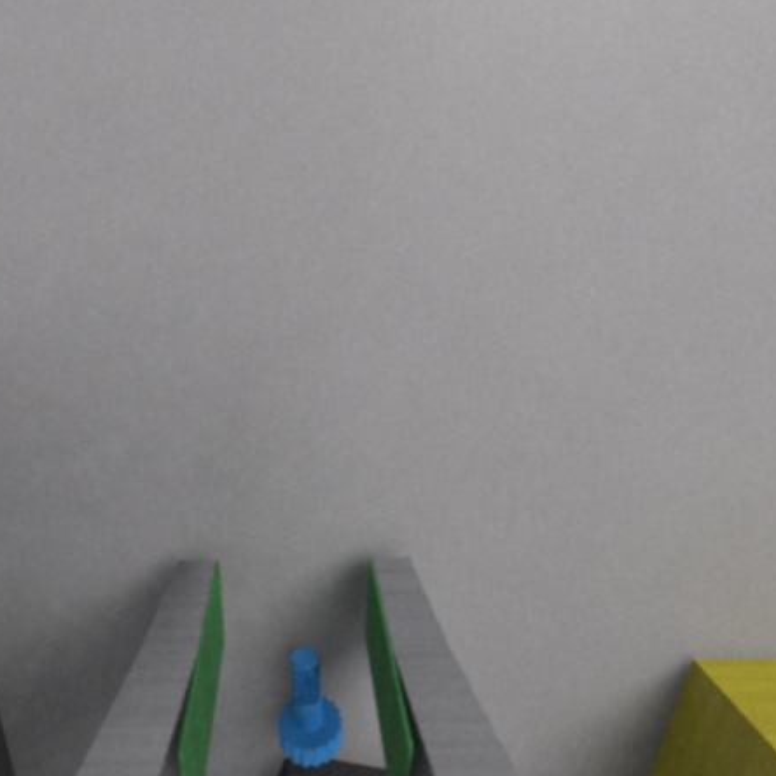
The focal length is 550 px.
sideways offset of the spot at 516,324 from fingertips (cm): 4.1 right
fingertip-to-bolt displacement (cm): 0.3 right, 2.8 down, 0.7 back
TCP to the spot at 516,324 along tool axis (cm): 0.8
